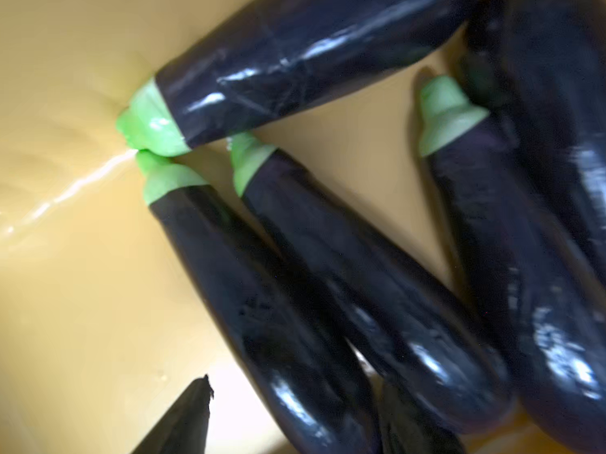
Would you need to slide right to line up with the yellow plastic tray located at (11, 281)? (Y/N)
N

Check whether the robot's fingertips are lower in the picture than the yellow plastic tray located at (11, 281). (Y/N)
Y.

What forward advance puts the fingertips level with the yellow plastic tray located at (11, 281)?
57 mm from the fingertips.

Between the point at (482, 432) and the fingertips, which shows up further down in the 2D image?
The point at (482, 432) is further down in the 2D image.

